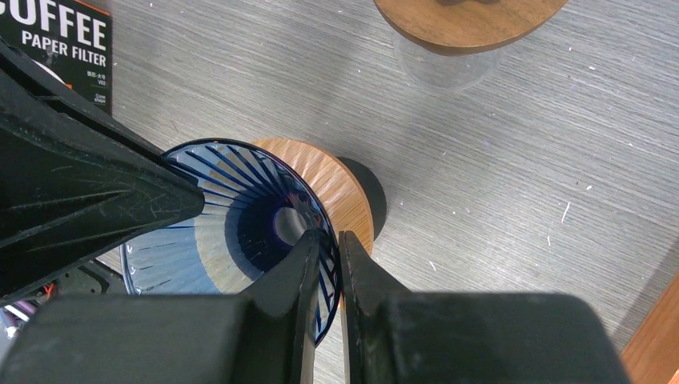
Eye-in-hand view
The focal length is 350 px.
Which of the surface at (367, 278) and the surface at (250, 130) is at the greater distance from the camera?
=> surface at (250, 130)
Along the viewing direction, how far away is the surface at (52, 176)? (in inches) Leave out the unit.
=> 4.1
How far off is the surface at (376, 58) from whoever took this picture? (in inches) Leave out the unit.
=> 11.7
